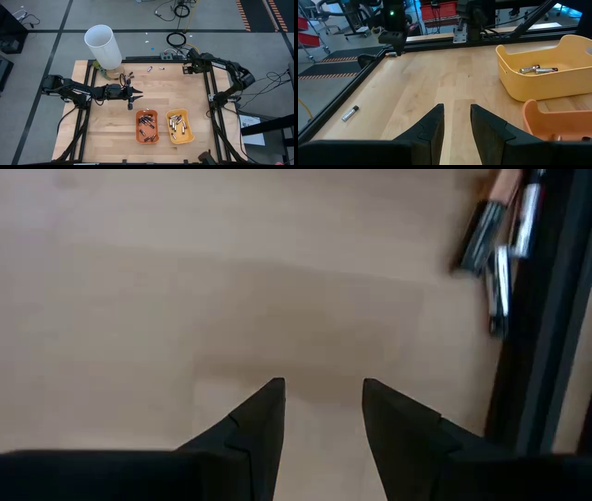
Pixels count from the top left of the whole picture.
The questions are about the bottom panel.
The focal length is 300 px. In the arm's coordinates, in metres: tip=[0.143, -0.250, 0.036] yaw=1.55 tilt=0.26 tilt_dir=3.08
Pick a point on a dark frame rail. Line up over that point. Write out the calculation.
Dark frame rail: pixel (546, 307)
Where the gripper would land: (319, 365)
Gap right in the picture ~ 0.102 m
Gap up in the picture ~ 0.029 m
Picture right, in the arm's axes = (cos(yaw), sin(yaw)) = (cos(1.55), sin(1.55)) = (0.021, 1.000)
Picture up, in the arm's axes = (-sin(yaw), cos(yaw)) = (-1.000, 0.021)
Move = gap right * picture right + gap up * picture up = 0.102 * (0.021, 1.000) + 0.029 * (-1.000, 0.021) = (-0.027, 0.103) m
New position = tip + move = (0.143, -0.250) + (-0.027, 0.103) = (0.116, -0.147) m
Length of the move = sqrt((-0.027)**2 + 0.103**2) = 0.106 m
Lined up before moving (within 0.02 m)? 0.106 >= 0.02, so no
